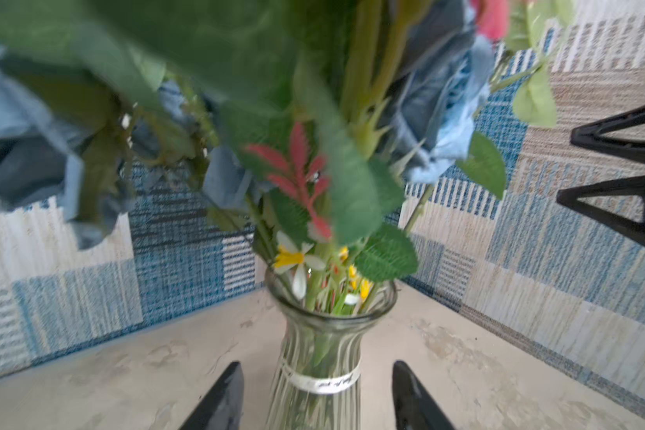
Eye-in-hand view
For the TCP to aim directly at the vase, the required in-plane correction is 5 mm to the left and 125 mm down.
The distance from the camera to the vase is 196 mm.
